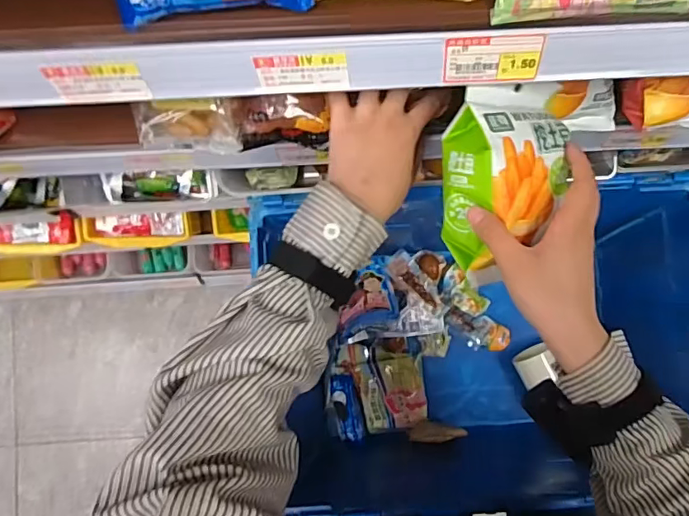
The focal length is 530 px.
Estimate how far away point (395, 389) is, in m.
0.88
